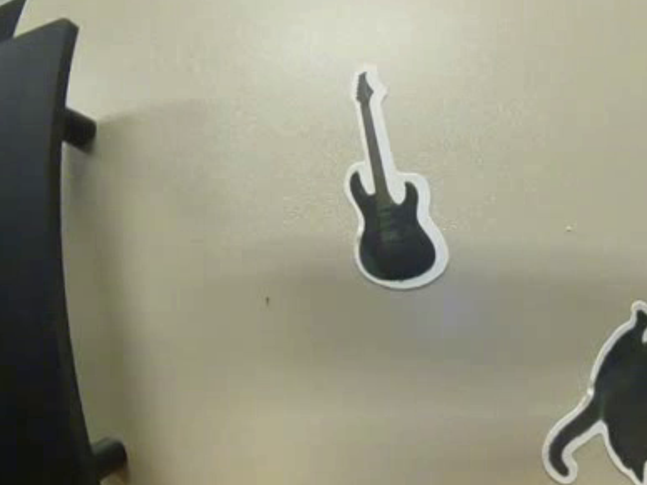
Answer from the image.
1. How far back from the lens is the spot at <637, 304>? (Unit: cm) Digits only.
10.6
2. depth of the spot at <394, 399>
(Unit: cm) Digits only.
11.0
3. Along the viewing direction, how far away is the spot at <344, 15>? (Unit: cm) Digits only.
12.6
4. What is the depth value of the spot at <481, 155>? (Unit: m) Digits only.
0.116
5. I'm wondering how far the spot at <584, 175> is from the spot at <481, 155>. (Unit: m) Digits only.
0.024
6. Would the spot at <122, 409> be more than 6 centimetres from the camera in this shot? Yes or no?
yes
